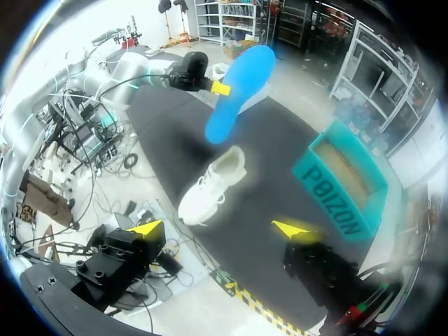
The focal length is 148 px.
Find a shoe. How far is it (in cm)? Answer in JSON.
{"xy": [210, 185], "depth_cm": 40.2}
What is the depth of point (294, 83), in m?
2.188
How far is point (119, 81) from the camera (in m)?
0.300
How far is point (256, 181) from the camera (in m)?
0.510
